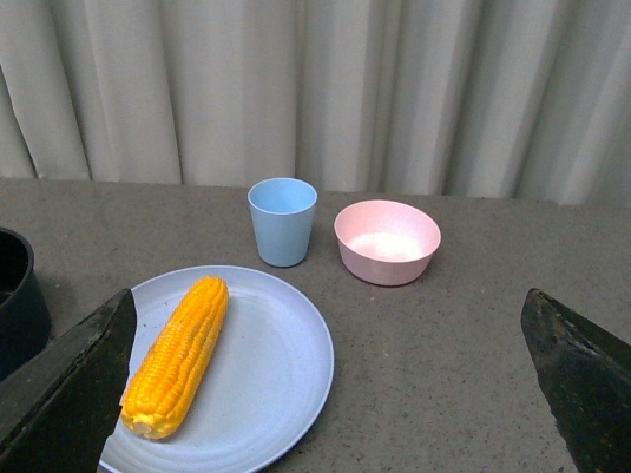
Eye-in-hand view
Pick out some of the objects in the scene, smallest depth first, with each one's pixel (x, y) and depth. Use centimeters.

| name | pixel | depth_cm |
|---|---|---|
| yellow corn cob | [158, 398] | 34.2 |
| white plate | [268, 378] | 41.0 |
| light blue cup | [282, 210] | 56.3 |
| pink bowl | [381, 242] | 58.0 |

